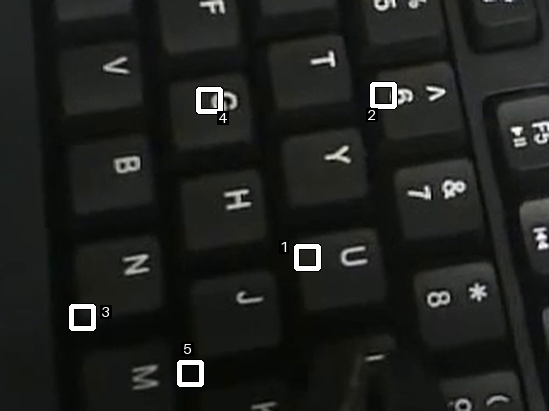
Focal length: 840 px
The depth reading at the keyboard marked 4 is 15.8cm.
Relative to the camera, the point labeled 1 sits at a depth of 14.7cm.
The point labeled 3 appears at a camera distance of 14.9cm.
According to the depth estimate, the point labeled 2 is 15.4cm from the camera.
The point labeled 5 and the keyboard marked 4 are 5.0cm apart.
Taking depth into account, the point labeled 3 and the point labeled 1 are 4.0cm apart.
